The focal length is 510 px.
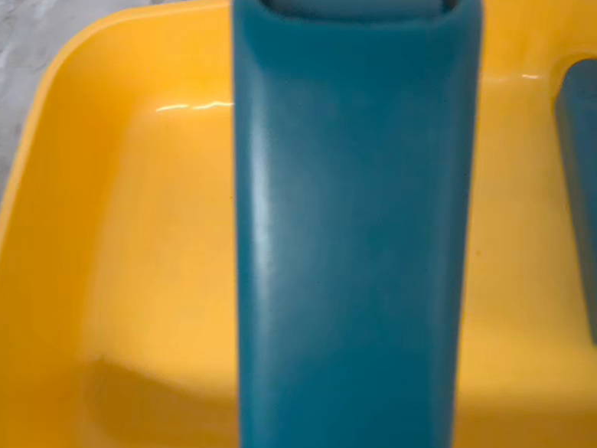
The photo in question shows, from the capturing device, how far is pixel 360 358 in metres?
0.059

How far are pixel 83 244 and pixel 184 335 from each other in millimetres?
80

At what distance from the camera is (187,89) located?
0.346 meters

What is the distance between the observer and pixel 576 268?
0.837 ft

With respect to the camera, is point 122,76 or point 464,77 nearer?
point 464,77

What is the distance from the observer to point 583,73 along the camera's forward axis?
262 millimetres

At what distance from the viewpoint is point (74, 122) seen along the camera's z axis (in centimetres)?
31.3

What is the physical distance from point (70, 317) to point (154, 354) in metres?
0.051

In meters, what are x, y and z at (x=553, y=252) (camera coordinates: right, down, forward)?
(0.135, 0.014, 0.261)

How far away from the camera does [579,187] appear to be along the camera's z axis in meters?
0.245

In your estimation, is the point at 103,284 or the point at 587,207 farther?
the point at 103,284

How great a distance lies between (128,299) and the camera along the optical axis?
322mm

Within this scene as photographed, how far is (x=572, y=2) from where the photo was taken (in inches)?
10.08

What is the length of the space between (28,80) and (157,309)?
0.219 m

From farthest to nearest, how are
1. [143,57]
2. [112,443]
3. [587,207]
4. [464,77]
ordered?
1. [143,57]
2. [112,443]
3. [587,207]
4. [464,77]

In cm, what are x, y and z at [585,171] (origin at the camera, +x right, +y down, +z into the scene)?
(14.3, -2.4, 24.3)

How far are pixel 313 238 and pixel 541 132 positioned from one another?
270 mm

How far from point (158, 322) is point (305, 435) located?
26.4 cm

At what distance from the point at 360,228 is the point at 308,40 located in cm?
1.9

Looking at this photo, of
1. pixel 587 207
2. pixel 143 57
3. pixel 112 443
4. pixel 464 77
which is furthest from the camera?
pixel 143 57

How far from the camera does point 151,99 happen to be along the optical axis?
0.348 m

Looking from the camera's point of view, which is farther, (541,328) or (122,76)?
(122,76)

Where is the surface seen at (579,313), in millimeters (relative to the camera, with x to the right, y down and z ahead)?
(142, 42, 248)
